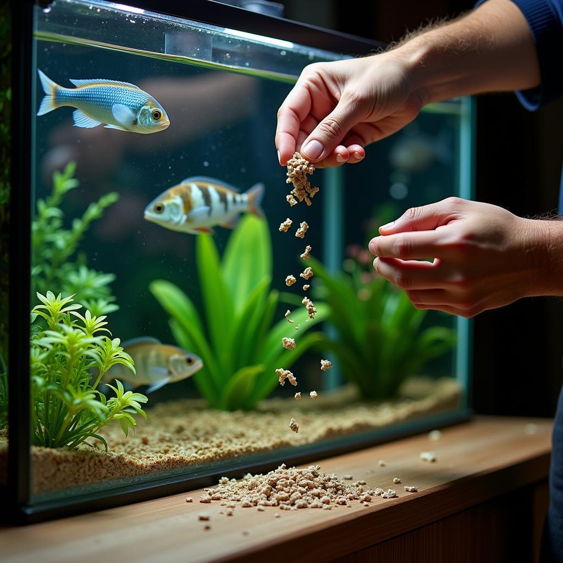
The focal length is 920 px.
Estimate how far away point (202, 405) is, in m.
0.96
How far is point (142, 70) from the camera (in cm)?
70.6
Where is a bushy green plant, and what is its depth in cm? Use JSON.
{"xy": [236, 319], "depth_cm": 97.6}
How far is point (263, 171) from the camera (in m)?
0.89
